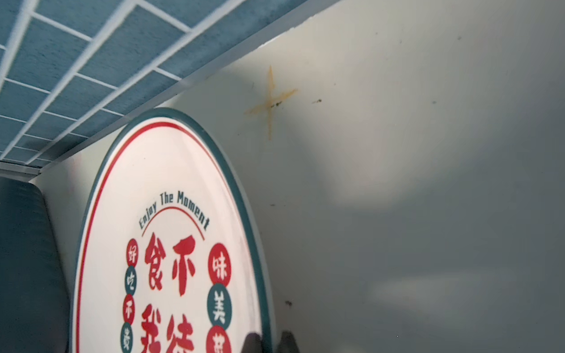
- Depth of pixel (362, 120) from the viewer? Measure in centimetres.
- 11.6 centimetres, roughly.
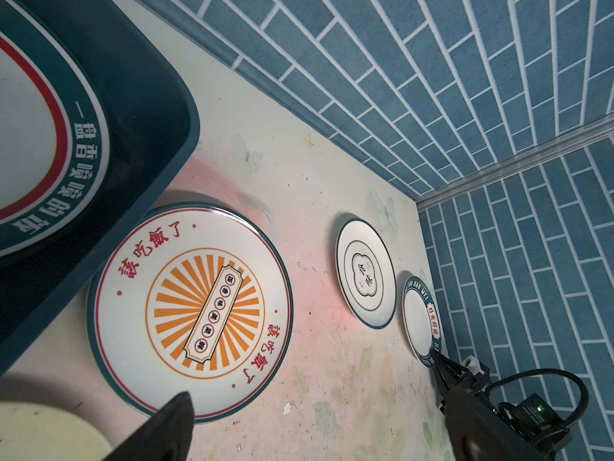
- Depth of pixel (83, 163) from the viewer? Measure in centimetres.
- 19.0 centimetres, roughly.
